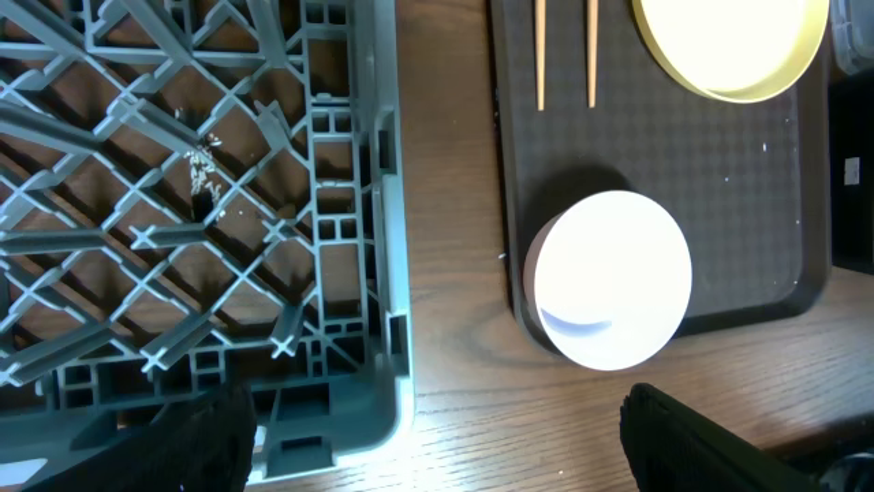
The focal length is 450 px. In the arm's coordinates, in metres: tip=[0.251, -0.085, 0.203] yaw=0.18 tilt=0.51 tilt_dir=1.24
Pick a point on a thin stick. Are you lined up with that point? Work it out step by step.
Thin stick: pixel (541, 60)
Going straight down, the gripper lands at: (355, 292)
Offset right in the image ≈ 0.132 m
Offset up in the image ≈ 0.165 m
Image right, in the arm's axes = (cos(yaw), sin(yaw)) = (cos(0.18), sin(0.18)) = (0.984, 0.179)
Image up, in the arm's axes = (-sin(yaw), cos(yaw)) = (-0.179, 0.984)
Move = offset right × image right + offset up × image up = 0.132 × (0.984, 0.179) + 0.165 × (-0.179, 0.984) = (0.100, 0.186) m
New position = tip + move = (0.251, -0.085) + (0.100, 0.186) = (0.351, 0.101) m
Length of the move = √(0.100² + 0.186²) = 0.211 m
Lined up (within 0.02 m)? 0.211 ≥ 0.02, so no
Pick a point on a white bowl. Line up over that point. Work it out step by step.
White bowl: pixel (608, 261)
Going straight down, the gripper lands at: (355, 292)
Offset right in the image ≈ 0.189 m
Offset up in the image ≈ 0.020 m
Image right, in the arm's axes = (cos(yaw), sin(yaw)) = (cos(0.18), sin(0.18)) = (0.984, 0.179)
Image up, in the arm's axes = (-sin(yaw), cos(yaw)) = (-0.179, 0.984)
Move = offset right × image right + offset up × image up = 0.189 × (0.984, 0.179) + 0.020 × (-0.179, 0.984) = (0.182, 0.054) m
New position = tip + move = (0.251, -0.085) + (0.182, 0.054) = (0.433, -0.031) m
Length of the move = √(0.182² + 0.054²) = 0.190 m
Lined up before moving (within 0.02 m)? 0.190 ≥ 0.02, so no
